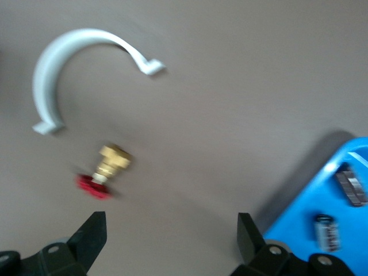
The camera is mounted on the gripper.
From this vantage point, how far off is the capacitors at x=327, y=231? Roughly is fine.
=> About 32 centimetres.
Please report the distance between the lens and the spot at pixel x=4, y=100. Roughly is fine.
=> Close to 33 centimetres.
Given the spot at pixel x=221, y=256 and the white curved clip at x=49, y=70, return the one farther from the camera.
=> The spot at pixel x=221, y=256 sits farther back.
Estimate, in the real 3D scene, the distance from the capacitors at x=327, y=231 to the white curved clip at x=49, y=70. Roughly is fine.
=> ~46 centimetres
